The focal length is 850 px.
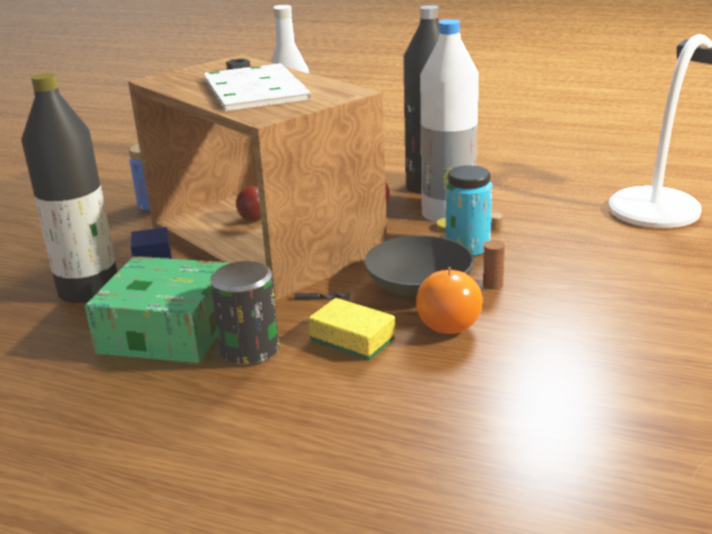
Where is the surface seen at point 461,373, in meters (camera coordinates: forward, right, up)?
(1.008, 0.124, -0.125)

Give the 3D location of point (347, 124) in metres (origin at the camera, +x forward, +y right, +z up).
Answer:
(1.165, -0.011, 0.195)

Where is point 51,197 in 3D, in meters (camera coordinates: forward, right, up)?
(1.127, -0.402, 0.092)

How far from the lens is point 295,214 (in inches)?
45.47

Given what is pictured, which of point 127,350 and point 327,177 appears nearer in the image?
point 127,350

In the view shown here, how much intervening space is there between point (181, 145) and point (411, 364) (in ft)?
1.934

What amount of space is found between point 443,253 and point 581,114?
2.551 ft

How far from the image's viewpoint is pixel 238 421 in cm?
94.5

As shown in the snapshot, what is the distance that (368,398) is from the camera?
3.186ft

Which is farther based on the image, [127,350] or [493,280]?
[493,280]

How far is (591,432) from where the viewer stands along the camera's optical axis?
901 mm

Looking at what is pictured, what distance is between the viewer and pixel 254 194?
1355 mm

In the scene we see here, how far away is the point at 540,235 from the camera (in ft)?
4.357

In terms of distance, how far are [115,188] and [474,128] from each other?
0.684m

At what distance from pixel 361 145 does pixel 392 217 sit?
0.792ft

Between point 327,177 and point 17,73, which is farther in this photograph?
point 17,73

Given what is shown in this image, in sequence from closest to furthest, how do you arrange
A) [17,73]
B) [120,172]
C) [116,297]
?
1. [116,297]
2. [120,172]
3. [17,73]

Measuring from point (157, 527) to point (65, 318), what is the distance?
0.450m

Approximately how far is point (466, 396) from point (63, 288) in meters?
0.593

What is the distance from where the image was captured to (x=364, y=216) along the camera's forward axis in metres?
1.245

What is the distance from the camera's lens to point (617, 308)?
1122mm

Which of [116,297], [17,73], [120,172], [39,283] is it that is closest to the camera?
[116,297]

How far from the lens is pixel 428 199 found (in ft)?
4.533
